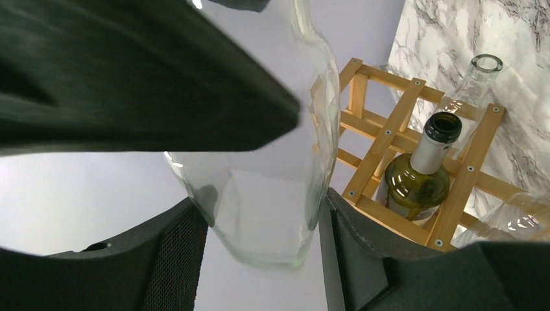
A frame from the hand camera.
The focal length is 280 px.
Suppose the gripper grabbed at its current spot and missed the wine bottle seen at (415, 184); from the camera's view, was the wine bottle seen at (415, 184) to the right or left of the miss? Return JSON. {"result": "right"}
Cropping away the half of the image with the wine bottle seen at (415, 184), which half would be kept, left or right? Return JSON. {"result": "left"}
